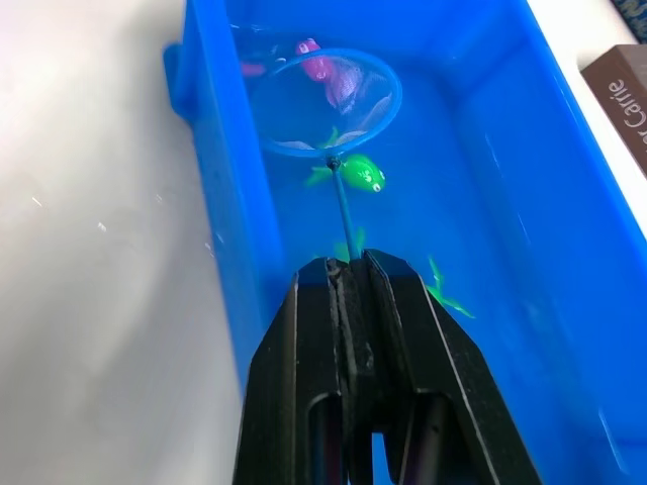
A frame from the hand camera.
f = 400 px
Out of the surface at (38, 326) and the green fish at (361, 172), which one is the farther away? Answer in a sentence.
My answer is the green fish at (361, 172).
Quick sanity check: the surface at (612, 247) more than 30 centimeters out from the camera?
No
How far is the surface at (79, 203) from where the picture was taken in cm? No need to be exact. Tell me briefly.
17 centimeters from the camera.
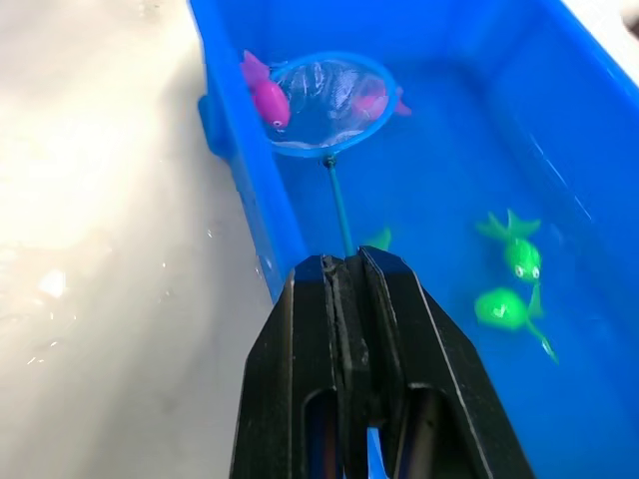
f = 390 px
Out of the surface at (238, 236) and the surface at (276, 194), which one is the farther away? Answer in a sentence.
My answer is the surface at (238, 236).
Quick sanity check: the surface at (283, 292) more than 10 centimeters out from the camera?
No
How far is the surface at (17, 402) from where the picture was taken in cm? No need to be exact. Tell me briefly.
15 centimeters from the camera.
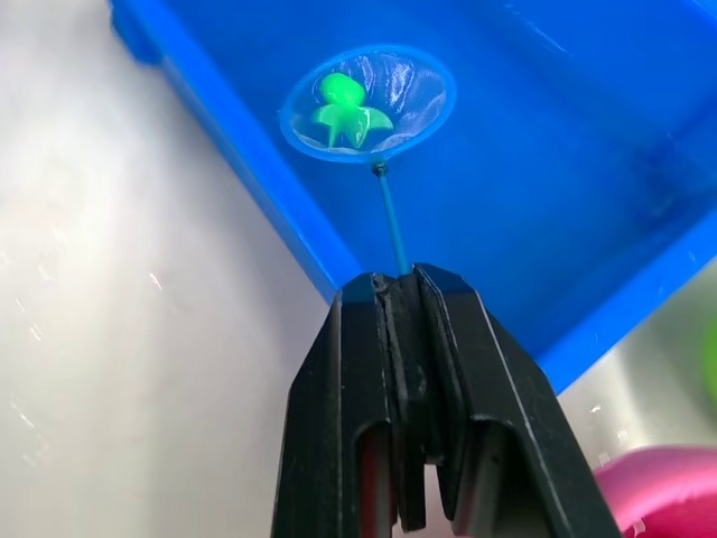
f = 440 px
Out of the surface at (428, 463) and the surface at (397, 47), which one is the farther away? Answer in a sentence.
My answer is the surface at (397, 47).
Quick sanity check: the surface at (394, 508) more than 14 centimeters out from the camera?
No
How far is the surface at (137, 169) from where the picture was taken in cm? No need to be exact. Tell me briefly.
25 centimeters from the camera.
